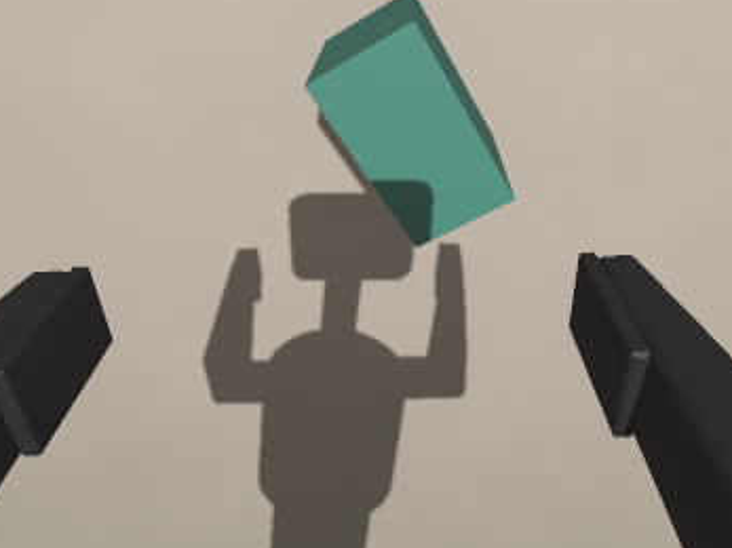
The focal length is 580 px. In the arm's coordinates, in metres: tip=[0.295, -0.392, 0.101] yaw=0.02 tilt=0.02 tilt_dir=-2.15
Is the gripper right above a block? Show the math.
Block: at (410, 121)
Going straight down, the gripper lands at: (368, 104)
Gap right in the image ≈ 0.012 m
Gap up in the image ≈ -0.005 m
Image right, in the arm's axes = (cos(yaw), sin(yaw)) = (cos(0.02), sin(0.02)) = (1.000, 0.020)
Image up, in the arm's axes = (-sin(yaw), cos(yaw)) = (-0.020, 1.000)
Move = gap right × image right + gap up × image up = 0.012 × (1.000, 0.020) + (-0.005) × (-0.020, 1.000) = (0.012, -0.005) m
New position = tip + move = (0.295, -0.392) + (0.012, -0.005) = (0.307, -0.397) m
Length of the move = √(0.012² + (-0.005)²) = 0.013 m
Lined up (within 0.02 m)? 0.013 < 0.02, so yes
